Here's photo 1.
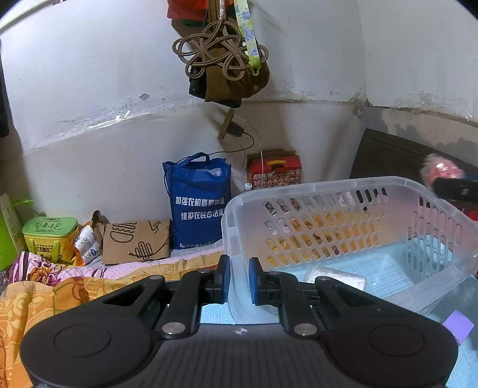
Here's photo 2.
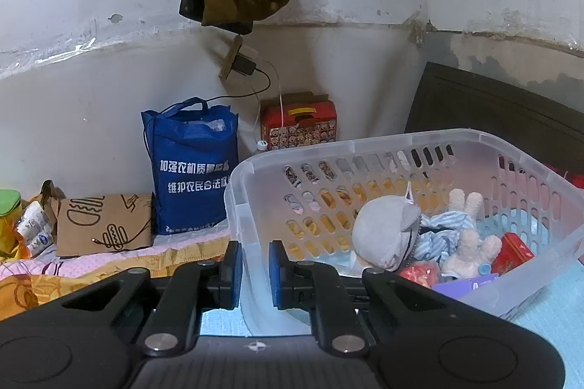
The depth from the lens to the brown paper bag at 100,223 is 860 mm.
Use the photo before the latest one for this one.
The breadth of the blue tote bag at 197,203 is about 244 mm.
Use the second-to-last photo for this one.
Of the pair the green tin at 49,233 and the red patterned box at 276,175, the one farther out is the red patterned box.
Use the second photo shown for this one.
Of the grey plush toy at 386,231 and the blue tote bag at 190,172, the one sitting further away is the blue tote bag.
